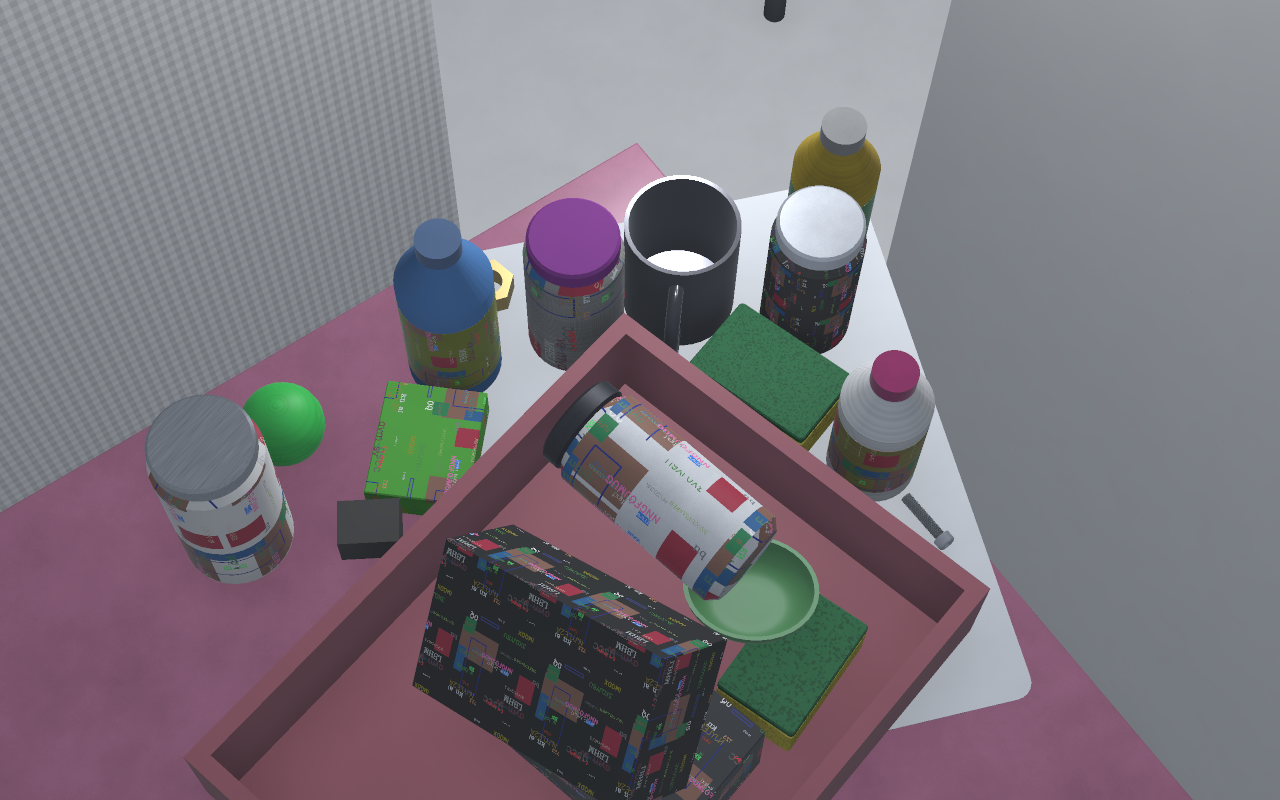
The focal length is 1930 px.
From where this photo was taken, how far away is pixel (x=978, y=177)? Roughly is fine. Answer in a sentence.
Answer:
Its depth is about 1.7 m.
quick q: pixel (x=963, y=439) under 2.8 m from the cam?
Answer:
yes
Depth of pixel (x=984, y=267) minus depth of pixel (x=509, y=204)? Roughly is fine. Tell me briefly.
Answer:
Looks like -0.6 m.
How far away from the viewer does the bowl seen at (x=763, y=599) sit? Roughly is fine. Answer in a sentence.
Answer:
I'd estimate 1.2 m.
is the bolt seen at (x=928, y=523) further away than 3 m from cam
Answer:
no
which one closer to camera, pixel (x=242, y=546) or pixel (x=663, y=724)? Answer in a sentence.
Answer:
Pixel (x=663, y=724) is closest.
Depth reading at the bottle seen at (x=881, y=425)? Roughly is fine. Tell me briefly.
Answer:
Approximately 1.2 m.
